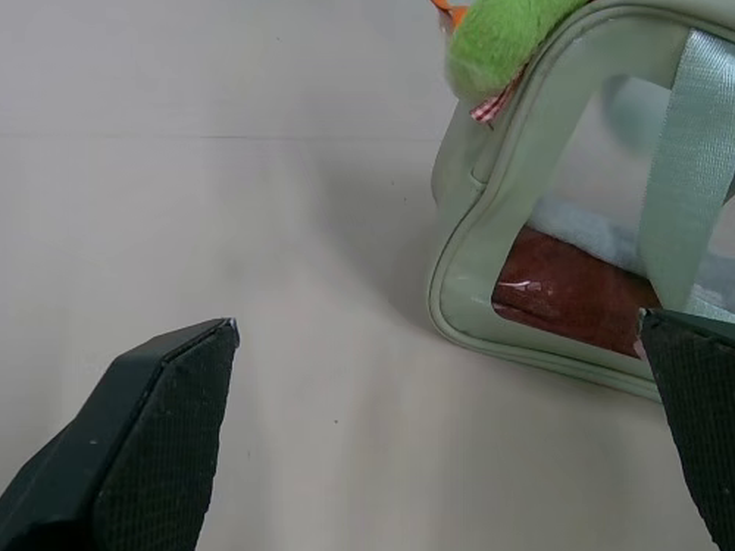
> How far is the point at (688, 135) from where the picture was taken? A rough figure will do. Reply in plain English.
Roughly 0.18 meters from the viewpoint.
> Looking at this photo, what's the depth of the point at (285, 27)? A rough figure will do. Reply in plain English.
Approximately 0.47 meters.
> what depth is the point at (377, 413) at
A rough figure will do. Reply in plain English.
Somewhere near 0.22 meters.
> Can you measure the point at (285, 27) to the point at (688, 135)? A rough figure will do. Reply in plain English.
About 0.36 meters apart.
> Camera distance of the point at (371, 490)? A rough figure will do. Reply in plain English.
It's 0.20 meters away.
